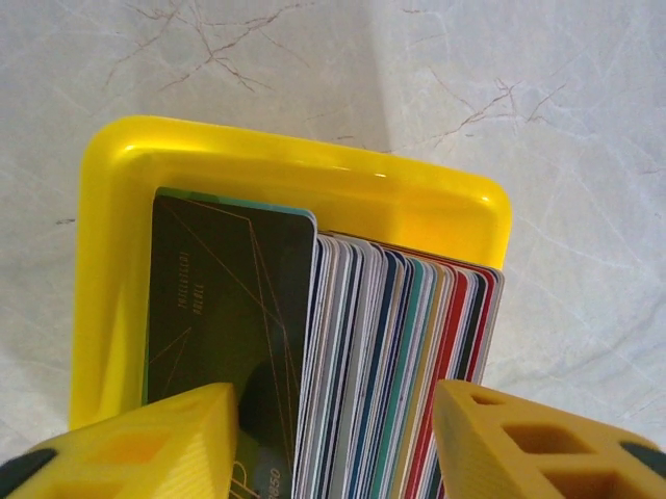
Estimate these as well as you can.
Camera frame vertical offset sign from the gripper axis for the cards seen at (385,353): up
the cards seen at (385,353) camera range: 9 centimeters
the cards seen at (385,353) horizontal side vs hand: right
